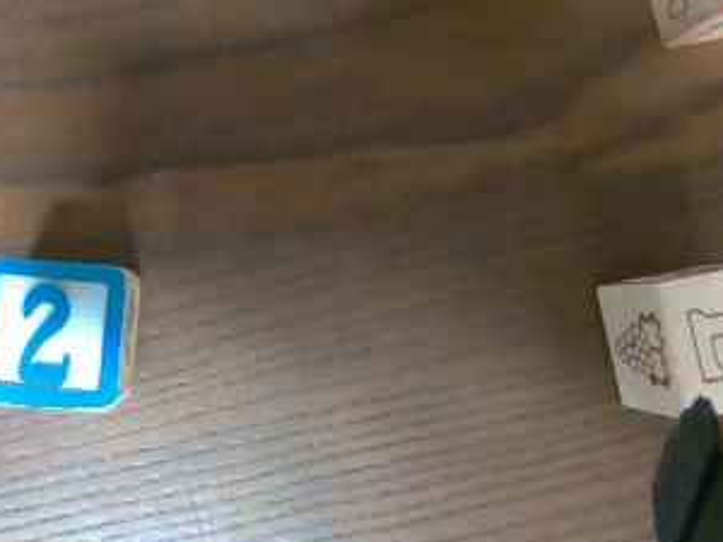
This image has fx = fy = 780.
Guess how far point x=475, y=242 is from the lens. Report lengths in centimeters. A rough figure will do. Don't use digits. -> Twenty-one centimetres
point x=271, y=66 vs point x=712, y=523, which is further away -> Point x=271, y=66
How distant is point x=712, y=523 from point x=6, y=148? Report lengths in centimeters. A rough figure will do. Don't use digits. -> Seventeen centimetres
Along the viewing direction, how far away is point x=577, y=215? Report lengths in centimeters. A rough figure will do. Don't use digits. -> Twenty-one centimetres
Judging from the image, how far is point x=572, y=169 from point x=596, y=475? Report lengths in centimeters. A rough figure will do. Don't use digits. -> Eight centimetres
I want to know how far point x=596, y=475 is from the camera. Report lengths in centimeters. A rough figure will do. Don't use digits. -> Twenty-one centimetres
